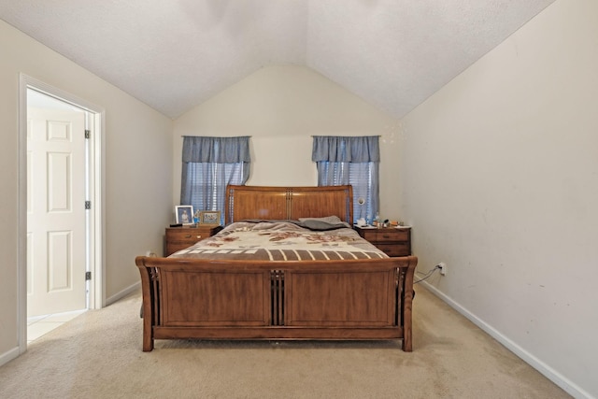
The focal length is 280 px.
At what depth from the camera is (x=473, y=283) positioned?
257cm

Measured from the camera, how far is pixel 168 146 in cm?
432

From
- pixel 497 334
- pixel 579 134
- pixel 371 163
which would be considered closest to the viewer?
pixel 579 134

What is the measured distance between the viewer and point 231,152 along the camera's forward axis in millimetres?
4434

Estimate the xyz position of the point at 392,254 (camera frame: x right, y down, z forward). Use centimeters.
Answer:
(137, 80, 403)

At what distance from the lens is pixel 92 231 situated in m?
2.86

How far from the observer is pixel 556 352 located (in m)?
1.73

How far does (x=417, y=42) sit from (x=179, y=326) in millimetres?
3271

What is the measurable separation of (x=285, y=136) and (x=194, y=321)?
3.16 m

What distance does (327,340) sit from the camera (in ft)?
7.01

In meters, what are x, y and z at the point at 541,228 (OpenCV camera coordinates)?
(1.63, 0.19, 1.86)

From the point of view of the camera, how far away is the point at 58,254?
278 cm

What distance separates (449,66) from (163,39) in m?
2.91

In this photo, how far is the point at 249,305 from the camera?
2.06 meters

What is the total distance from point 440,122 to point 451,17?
46.1 inches

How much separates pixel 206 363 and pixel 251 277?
0.65m

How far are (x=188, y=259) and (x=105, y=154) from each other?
181 cm

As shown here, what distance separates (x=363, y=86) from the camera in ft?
13.3

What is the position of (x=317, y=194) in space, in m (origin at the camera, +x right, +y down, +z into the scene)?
(0.29, -0.07, 4.34)

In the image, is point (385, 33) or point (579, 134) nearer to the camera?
point (579, 134)

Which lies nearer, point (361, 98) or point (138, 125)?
point (138, 125)

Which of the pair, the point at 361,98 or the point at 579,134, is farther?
the point at 361,98

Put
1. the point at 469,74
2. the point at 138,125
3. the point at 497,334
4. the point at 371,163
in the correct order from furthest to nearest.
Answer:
the point at 371,163, the point at 138,125, the point at 469,74, the point at 497,334
